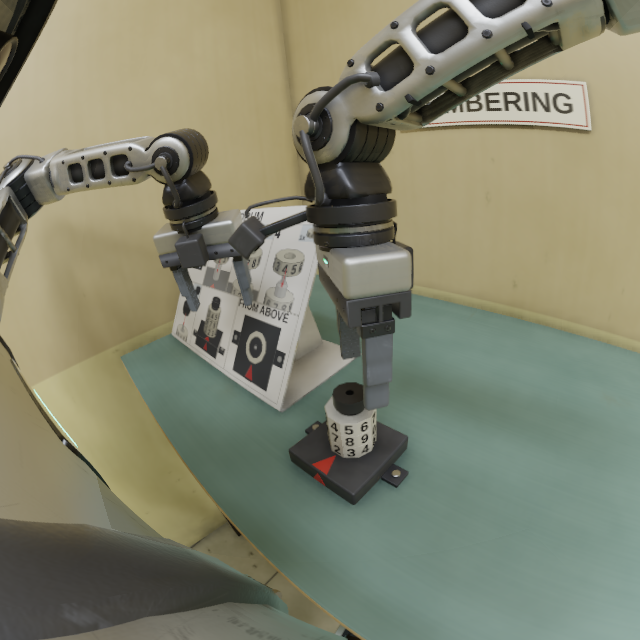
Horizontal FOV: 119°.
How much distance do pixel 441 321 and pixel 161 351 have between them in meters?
0.623

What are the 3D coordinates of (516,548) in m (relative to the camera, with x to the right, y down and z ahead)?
(0.187, 0.218, 0.194)

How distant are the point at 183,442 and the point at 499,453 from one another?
1.362ft

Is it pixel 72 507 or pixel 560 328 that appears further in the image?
pixel 560 328

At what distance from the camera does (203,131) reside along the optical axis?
2.154 feet

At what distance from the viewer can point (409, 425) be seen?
1.237 ft

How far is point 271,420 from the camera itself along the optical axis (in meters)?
0.415

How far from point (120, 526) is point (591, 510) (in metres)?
0.401

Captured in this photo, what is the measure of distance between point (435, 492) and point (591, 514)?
191 mm

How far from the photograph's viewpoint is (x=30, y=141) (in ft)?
1.191

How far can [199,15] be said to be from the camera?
0.502m

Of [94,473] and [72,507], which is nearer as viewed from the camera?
[72,507]

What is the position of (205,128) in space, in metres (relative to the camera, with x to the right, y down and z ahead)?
(-0.298, -0.498, 0.657)

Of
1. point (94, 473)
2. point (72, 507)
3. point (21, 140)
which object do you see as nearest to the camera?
point (72, 507)

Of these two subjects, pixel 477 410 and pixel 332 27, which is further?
pixel 332 27

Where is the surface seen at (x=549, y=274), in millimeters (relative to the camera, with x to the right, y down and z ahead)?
(484, -96, 520)

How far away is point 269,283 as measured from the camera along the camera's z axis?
472mm

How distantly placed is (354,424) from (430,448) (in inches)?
4.81

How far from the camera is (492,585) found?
0.553ft

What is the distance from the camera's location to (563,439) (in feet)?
0.961

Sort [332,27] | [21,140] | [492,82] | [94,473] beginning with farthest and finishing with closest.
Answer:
[332,27], [21,140], [492,82], [94,473]

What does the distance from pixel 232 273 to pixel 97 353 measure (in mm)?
415

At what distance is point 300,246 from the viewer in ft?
1.438
